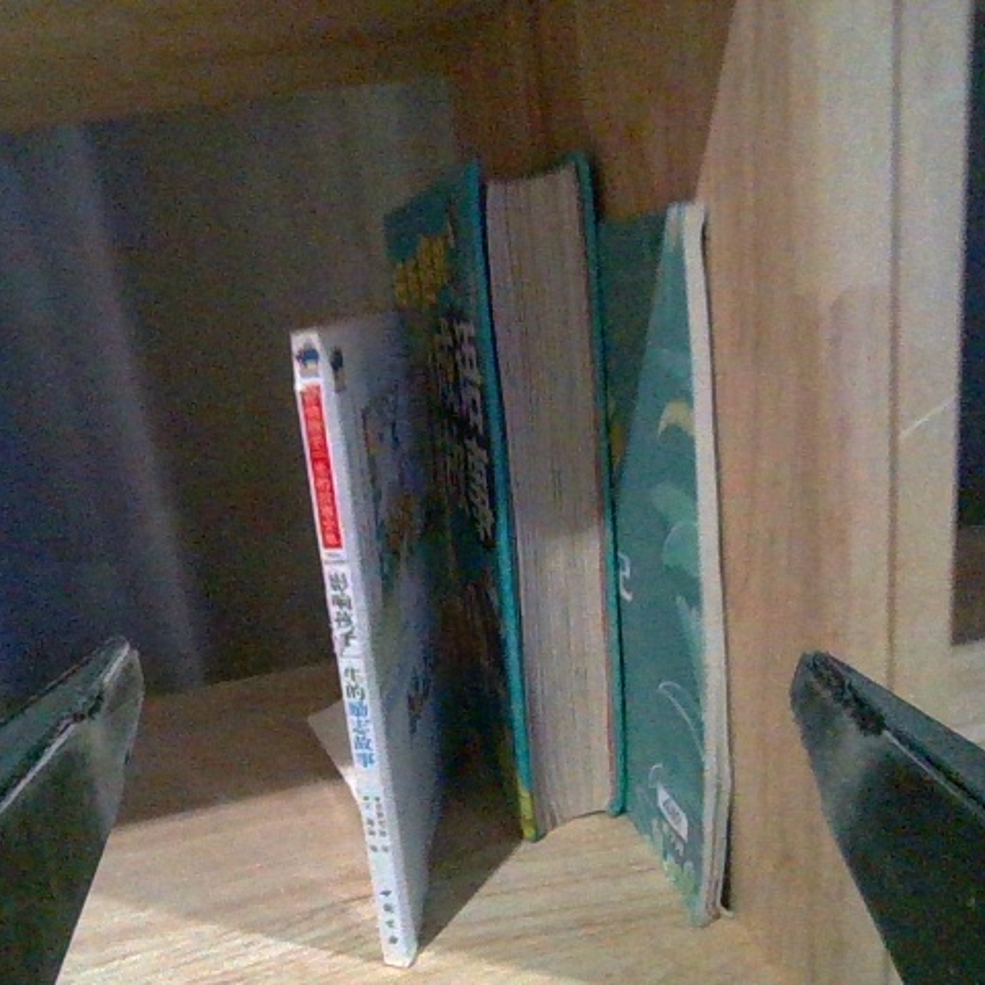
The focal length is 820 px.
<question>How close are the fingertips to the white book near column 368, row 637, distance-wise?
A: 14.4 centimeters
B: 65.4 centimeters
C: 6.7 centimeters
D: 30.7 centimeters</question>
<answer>A: 14.4 centimeters</answer>
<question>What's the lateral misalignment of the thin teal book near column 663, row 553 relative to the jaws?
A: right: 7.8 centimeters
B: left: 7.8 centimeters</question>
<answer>A: right: 7.8 centimeters</answer>
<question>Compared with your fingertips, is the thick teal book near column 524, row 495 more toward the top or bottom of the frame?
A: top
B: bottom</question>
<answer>A: top</answer>
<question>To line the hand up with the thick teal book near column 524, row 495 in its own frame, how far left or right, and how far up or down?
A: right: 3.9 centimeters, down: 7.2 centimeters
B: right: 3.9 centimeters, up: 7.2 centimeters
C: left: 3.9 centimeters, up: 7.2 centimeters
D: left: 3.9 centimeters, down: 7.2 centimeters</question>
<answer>A: right: 3.9 centimeters, down: 7.2 centimeters</answer>
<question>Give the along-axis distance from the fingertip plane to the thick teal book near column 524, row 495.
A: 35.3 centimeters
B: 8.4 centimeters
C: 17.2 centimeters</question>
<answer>C: 17.2 centimeters</answer>
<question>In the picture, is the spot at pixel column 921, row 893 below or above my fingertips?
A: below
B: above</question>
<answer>A: below</answer>
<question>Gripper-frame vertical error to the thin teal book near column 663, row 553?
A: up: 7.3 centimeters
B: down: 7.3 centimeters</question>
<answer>B: down: 7.3 centimeters</answer>
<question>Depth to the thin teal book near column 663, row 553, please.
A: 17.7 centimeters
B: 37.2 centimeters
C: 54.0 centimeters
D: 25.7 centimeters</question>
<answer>D: 25.7 centimeters</answer>
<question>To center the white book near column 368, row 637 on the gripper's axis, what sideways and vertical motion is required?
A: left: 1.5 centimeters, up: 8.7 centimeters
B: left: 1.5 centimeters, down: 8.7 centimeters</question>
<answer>B: left: 1.5 centimeters, down: 8.7 centimeters</answer>
